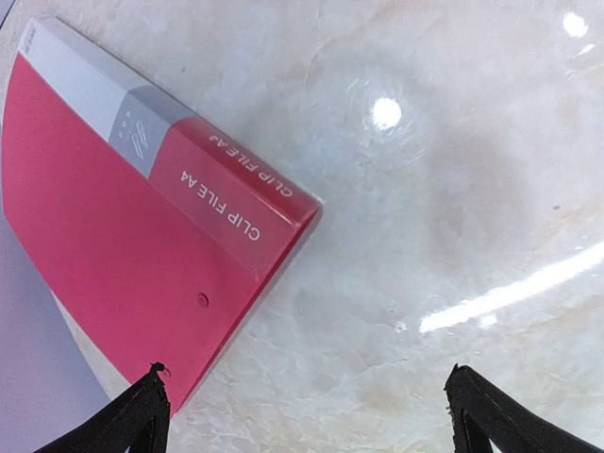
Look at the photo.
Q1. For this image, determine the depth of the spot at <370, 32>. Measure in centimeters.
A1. 14.3

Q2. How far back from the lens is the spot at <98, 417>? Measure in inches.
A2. 2.5

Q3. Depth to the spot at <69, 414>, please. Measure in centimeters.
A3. 27.1

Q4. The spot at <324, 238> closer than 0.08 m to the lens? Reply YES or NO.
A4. NO

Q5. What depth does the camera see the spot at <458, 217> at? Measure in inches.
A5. 5.8

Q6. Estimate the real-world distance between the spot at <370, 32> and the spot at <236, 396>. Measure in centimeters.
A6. 24.9

